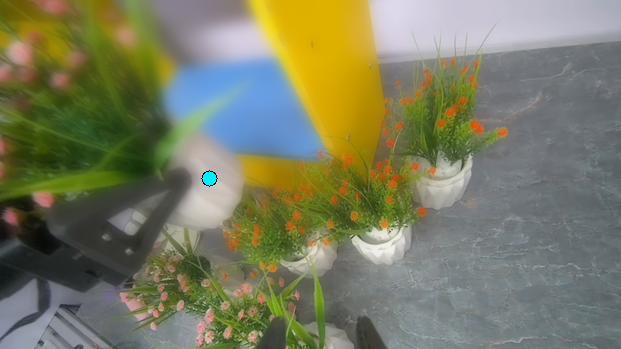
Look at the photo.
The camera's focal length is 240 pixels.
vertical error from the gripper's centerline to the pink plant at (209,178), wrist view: Up 0.2 centimeters
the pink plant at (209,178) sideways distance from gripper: Left 9.9 centimeters
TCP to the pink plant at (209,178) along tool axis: 14.0 centimeters
